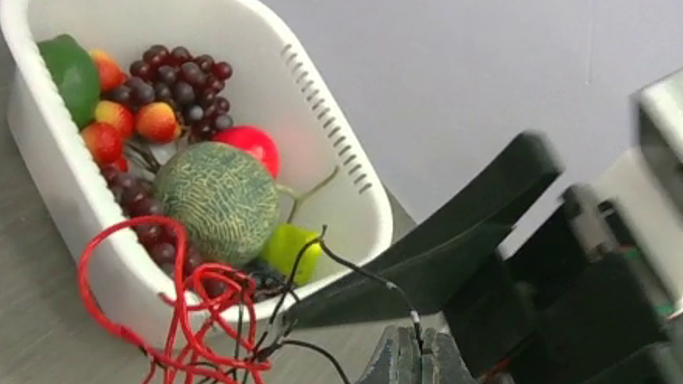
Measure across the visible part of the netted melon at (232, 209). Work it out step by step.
True span ≈ 10.9 cm
Edges: (181, 151), (262, 243)
Span in pixels = √((262 - 181)² + (243 - 151)²) = 123 px
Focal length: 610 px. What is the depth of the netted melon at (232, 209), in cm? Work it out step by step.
Depth = focal length × true span / span in pixels = 610 × 10.9 / 123 = 54.1 cm
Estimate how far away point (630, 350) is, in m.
0.206
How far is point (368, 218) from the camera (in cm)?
62.9
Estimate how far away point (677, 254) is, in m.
0.207
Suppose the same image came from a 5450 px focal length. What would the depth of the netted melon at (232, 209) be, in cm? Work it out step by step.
Depth = focal length × true span / span in pixels = 5450 × 10.9 / 123 = 483.0 cm
